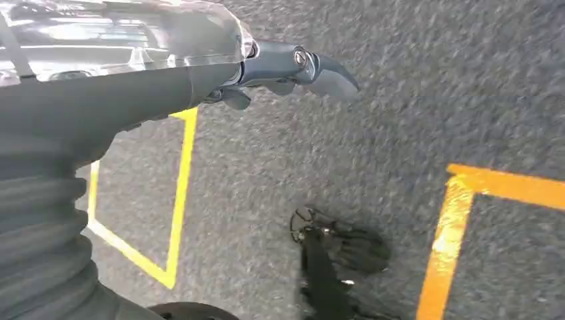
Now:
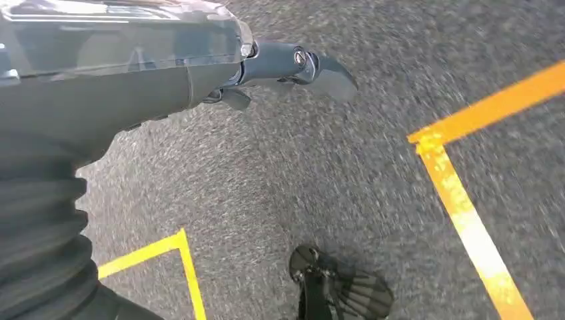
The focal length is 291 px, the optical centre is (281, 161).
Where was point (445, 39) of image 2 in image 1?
out of view
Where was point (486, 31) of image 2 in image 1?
out of view
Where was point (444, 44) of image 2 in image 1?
out of view
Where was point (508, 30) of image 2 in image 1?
out of view
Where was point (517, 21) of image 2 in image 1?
out of view
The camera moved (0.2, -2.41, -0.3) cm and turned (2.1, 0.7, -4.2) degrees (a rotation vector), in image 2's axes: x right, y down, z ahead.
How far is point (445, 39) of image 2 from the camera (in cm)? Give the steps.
Same point in image 1: out of view, so can't triangulate
Estimated depth ≈ 23.8 cm
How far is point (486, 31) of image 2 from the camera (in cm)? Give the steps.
Same point in image 1: out of view, so can't triangulate
Estimated depth ≈ 22.3 cm
